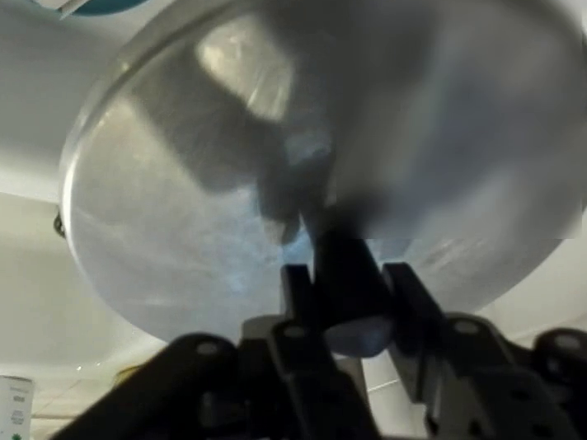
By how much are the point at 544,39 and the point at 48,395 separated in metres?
0.94

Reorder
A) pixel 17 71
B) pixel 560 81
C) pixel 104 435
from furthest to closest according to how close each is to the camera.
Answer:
1. pixel 17 71
2. pixel 560 81
3. pixel 104 435

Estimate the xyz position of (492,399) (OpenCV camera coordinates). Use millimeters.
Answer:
(31, 29, 99)

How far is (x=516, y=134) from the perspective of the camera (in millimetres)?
161

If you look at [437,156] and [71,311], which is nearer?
[437,156]

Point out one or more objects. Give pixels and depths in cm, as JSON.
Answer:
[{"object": "round silvery lid", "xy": [197, 259], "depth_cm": 18.0}]

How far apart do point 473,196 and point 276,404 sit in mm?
88

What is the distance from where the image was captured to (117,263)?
178 mm

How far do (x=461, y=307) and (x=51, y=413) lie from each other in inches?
37.66

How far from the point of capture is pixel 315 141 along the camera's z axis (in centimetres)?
15.3

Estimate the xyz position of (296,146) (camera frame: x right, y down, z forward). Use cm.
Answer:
(0.0, -1.9, 15.3)

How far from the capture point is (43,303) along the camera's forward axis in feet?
2.70

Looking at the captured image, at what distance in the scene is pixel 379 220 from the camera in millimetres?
175

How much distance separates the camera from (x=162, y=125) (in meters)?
0.14

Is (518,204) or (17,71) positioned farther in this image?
(17,71)

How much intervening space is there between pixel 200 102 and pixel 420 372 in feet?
0.26

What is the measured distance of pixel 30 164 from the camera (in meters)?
0.45

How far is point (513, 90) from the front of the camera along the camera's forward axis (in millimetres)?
150
